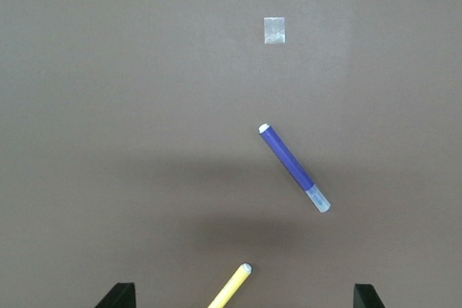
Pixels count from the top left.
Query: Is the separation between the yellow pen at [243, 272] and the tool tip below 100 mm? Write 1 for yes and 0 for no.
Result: 0
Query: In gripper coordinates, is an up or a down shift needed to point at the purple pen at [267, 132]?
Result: up
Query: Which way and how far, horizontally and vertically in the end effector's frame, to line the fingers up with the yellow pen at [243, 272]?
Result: 23 mm to the left; 117 mm down
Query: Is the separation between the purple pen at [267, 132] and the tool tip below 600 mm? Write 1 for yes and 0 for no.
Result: 1
